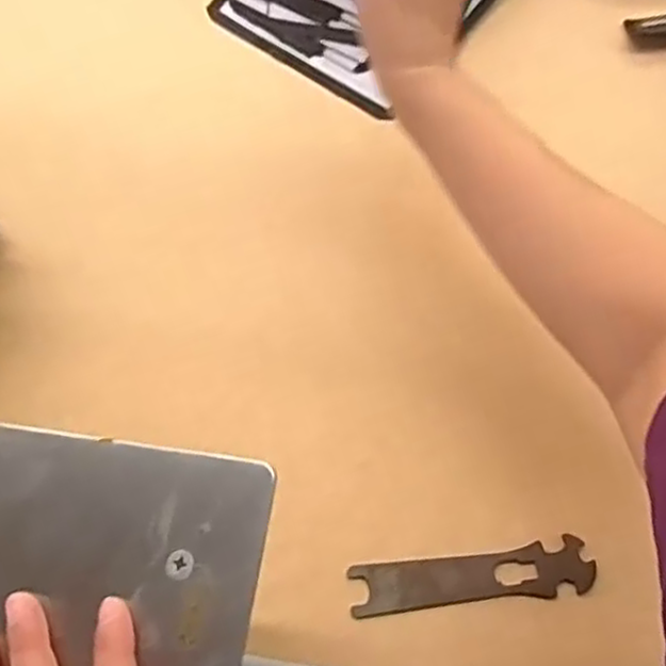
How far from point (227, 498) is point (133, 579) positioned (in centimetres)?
5.1

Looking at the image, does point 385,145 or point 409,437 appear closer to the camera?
point 409,437

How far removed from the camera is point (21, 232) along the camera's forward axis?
1.745 ft

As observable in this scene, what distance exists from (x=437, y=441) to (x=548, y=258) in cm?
14.1

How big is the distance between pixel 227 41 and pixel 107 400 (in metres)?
0.28

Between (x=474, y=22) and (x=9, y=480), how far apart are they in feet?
1.52

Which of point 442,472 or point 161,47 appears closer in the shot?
point 442,472

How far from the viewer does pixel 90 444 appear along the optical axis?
339 millimetres

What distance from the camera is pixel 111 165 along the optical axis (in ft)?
1.82

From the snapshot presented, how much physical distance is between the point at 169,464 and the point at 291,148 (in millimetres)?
292

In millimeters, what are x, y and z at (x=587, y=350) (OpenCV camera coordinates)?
(132, 10, 385)

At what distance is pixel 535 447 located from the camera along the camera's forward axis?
46.3 cm

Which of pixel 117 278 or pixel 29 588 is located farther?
pixel 117 278

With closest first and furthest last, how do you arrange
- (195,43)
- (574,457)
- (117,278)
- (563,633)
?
1. (563,633)
2. (574,457)
3. (117,278)
4. (195,43)

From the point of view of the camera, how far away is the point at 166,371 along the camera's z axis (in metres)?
0.49

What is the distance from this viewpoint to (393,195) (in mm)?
537

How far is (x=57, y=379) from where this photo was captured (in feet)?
1.59

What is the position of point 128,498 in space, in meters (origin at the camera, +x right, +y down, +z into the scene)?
(-0.089, 0.073, 0.329)

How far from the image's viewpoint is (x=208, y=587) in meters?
0.31

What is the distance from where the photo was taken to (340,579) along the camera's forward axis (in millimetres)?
426

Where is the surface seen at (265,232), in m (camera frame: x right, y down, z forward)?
(-0.045, -0.065, 0.534)

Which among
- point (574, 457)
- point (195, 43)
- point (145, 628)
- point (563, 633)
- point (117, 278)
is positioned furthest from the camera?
point (195, 43)

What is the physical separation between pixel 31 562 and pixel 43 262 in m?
0.26
